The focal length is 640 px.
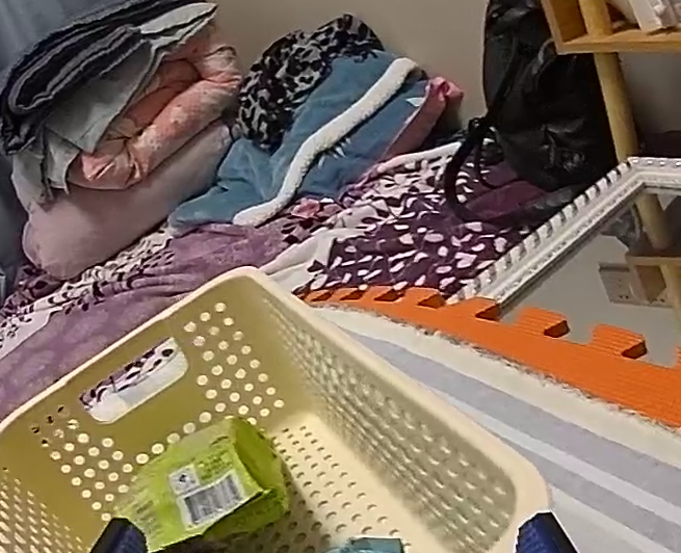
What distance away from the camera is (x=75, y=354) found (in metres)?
1.013

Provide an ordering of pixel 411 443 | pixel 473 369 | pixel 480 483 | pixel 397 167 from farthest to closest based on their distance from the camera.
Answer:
pixel 397 167
pixel 473 369
pixel 411 443
pixel 480 483

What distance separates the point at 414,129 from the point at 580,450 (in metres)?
0.996

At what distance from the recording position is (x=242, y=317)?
1.275 ft

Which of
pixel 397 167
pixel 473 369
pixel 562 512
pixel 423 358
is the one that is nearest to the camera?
pixel 562 512

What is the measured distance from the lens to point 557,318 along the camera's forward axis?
399mm

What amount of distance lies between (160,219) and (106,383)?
1128 mm

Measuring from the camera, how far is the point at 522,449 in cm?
30.3

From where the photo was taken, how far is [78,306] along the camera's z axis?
1224 millimetres

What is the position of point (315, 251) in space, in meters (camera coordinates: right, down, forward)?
(-0.037, -0.038, 0.945)

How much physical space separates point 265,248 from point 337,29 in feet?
1.861

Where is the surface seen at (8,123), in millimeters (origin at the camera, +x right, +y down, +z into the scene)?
(-711, -351, 1231)

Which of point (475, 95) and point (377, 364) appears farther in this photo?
point (475, 95)

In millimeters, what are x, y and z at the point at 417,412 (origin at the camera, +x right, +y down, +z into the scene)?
(26, 45, 209)

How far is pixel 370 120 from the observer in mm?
1222

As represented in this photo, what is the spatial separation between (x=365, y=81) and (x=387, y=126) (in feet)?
0.408

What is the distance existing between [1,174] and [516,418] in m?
1.637

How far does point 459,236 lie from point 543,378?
0.481 m

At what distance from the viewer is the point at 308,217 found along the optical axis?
3.636 feet

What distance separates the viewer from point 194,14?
1338mm

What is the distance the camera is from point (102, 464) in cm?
36.9

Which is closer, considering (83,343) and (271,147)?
(83,343)

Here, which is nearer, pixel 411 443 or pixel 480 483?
pixel 480 483
